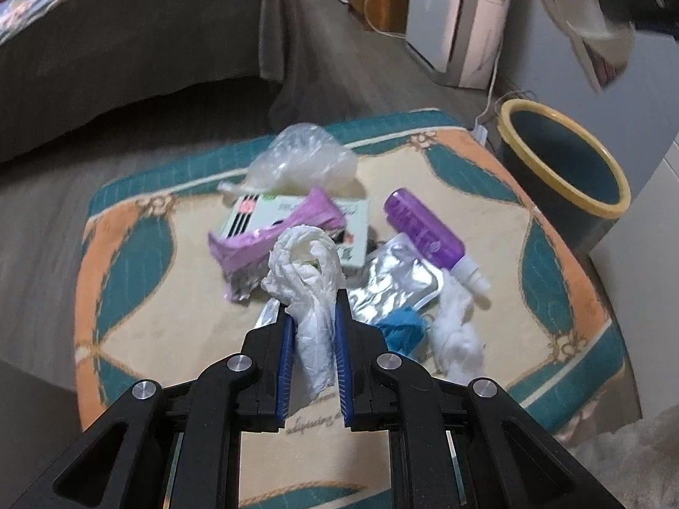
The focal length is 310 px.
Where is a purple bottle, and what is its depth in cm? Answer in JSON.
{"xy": [407, 214], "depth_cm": 27.8}
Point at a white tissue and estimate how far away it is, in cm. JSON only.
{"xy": [305, 278], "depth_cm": 10.4}
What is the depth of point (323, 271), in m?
0.11
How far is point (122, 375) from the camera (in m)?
0.20
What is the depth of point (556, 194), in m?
0.30
